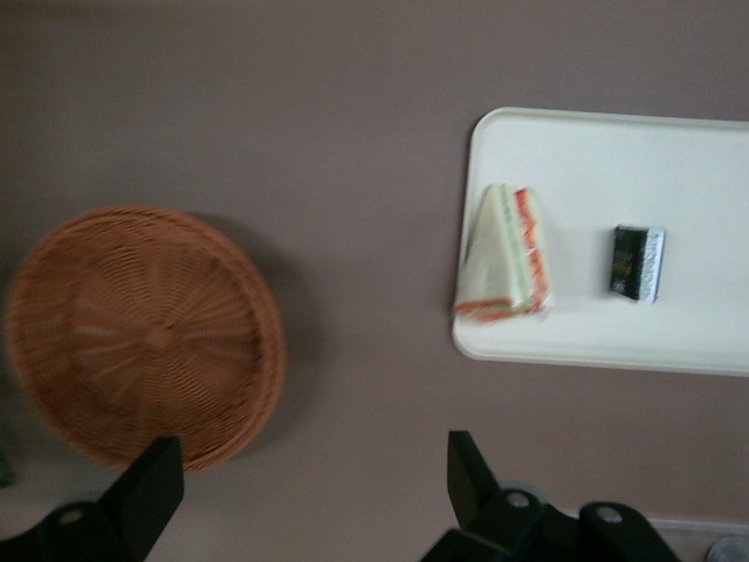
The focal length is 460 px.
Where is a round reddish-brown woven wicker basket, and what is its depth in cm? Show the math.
Location: (146, 330)
Endpoints: (9, 331), (285, 345)
Size in the image = sqrt((285 - 9)^2 + (345 - 331)^2) = 276 px
Physical size ≈ 29.3 cm
Depth = focal length * physical size / size in the image = 460 * 29.3 / 276 = 48.8 cm
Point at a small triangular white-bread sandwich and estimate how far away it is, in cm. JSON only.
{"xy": [503, 278], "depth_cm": 41.8}
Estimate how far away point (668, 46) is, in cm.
45.4
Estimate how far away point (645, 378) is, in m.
0.521
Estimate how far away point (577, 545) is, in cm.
10.5
